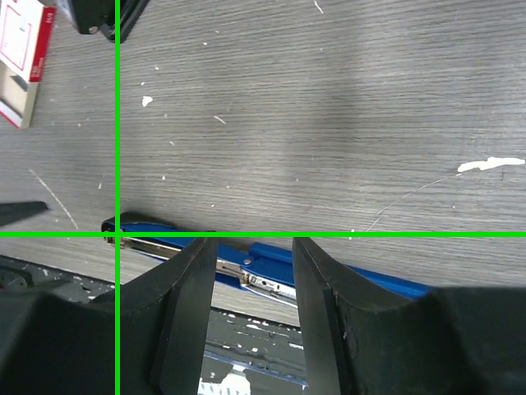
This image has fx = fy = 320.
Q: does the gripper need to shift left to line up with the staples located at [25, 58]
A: yes
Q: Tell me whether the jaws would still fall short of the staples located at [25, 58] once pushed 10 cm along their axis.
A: yes
